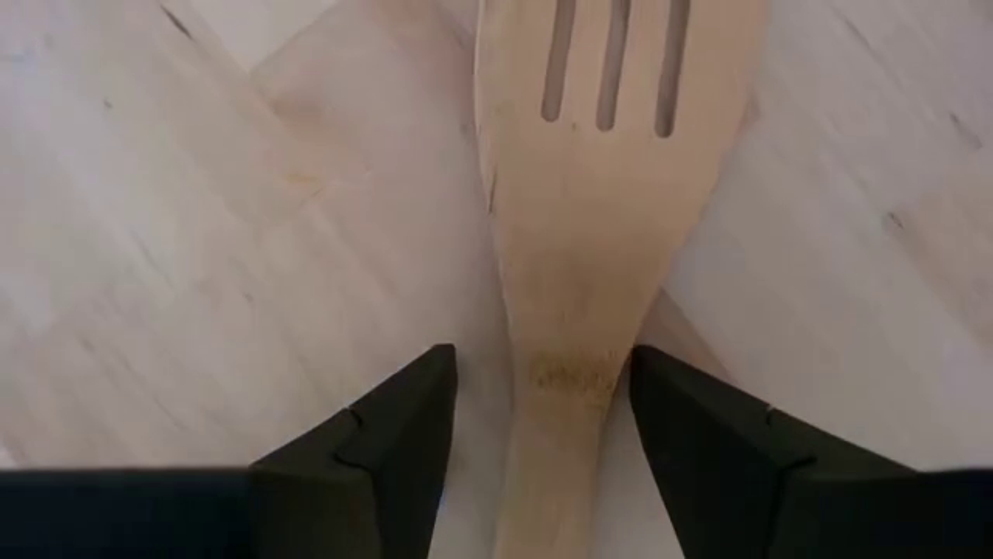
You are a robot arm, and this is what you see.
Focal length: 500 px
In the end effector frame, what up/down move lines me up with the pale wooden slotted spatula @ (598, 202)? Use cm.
up by 3.7
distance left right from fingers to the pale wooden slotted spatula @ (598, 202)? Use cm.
right by 0.8
